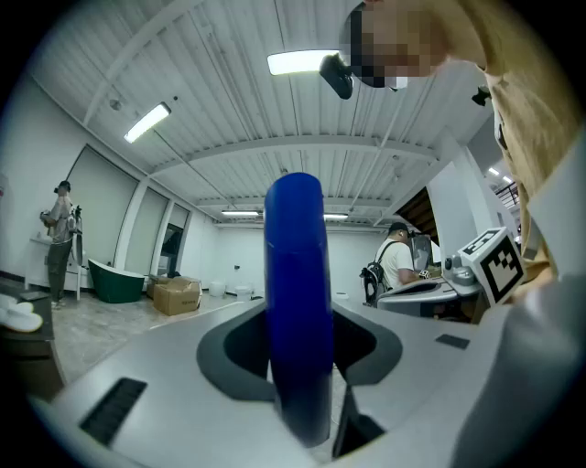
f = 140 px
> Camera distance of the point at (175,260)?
Around 3.36 m.
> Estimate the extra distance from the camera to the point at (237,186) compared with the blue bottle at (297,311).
Around 2.94 m.
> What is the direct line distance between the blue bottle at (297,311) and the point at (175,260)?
Around 4.98 m.
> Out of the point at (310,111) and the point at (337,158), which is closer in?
The point at (310,111).
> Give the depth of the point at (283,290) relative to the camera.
Around 0.08 m.
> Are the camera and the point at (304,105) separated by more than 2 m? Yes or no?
No.
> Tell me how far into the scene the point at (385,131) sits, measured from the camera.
Around 1.40 m.
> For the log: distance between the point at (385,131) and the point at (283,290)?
Around 2.29 m.
